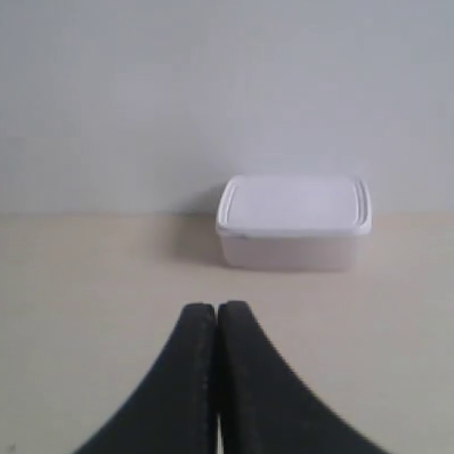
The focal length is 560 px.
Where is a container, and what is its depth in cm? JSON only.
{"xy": [294, 225], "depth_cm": 67.7}
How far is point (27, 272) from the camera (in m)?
0.768
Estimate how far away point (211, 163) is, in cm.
79.6
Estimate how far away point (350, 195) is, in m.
0.722
